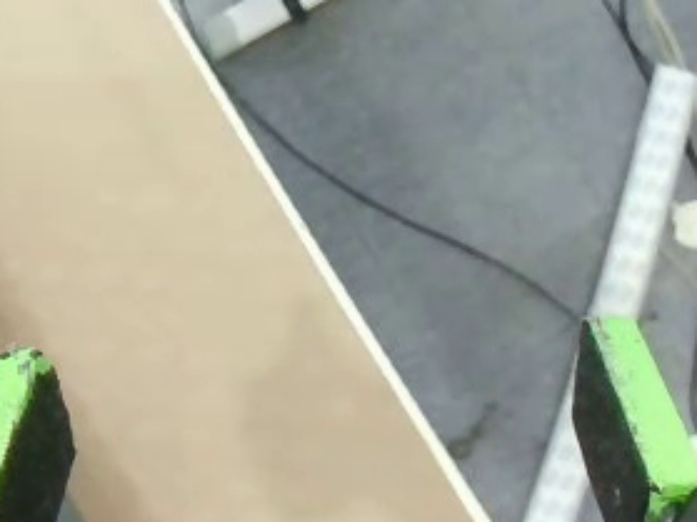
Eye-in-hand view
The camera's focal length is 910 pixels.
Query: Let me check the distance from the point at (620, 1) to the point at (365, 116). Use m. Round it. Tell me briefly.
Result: Somewhere around 0.4 metres.
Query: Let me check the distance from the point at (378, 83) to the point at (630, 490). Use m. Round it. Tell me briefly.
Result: Somewhere around 1.2 metres.
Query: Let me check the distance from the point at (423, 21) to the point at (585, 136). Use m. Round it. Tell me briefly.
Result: Somewhere around 0.3 metres.
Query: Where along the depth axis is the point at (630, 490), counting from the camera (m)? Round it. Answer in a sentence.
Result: I'd say 0.1 metres.
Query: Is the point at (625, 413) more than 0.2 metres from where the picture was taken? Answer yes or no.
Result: no
